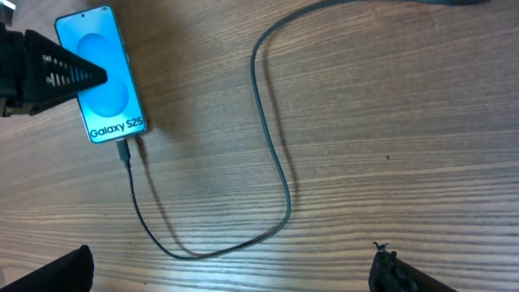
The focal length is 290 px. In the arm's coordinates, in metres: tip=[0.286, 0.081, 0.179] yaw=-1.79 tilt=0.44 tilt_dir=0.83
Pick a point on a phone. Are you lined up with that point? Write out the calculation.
Phone: pixel (88, 31)
Spot straight below the gripper: (311, 156)
Offset right in the image ≈ -0.247 m
Offset up in the image ≈ 0.125 m
Image right, in the arm's axes = (cos(yaw), sin(yaw)) = (cos(-1.79), sin(-1.79)) = (-0.217, -0.976)
Image up, in the arm's axes = (-sin(yaw), cos(yaw)) = (0.976, -0.217)
Move = offset right × image right + offset up × image up = -0.247 × (-0.217, -0.976) + 0.125 × (0.976, -0.217) = (0.176, 0.214) m
New position = tip + move = (0.286, 0.081) + (0.176, 0.214) = (0.462, 0.295) m
Length of the move = √(0.176² + 0.214²) = 0.277 m
Lined up (within 0.02 m)? 0.277 ≥ 0.02, so no
